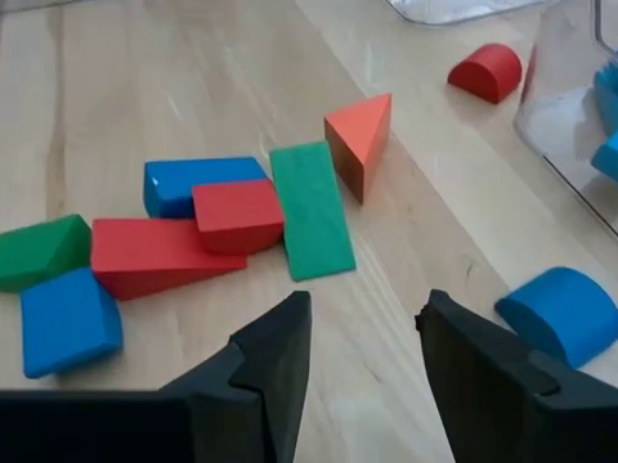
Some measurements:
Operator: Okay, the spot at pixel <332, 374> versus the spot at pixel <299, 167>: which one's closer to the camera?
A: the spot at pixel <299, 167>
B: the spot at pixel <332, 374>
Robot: B
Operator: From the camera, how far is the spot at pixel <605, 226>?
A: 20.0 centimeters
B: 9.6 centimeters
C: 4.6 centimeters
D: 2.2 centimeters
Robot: A
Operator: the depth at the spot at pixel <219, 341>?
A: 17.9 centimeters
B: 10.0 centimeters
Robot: A
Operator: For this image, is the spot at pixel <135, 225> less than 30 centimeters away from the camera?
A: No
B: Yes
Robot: B
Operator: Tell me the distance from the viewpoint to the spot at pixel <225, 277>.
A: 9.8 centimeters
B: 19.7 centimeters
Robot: B
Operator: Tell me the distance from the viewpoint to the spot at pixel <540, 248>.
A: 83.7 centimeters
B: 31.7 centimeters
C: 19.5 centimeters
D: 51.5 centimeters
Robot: C
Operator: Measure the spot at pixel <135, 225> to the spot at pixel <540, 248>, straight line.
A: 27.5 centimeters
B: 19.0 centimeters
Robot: B
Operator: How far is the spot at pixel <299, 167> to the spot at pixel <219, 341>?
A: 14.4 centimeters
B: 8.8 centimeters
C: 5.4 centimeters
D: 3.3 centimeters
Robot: B
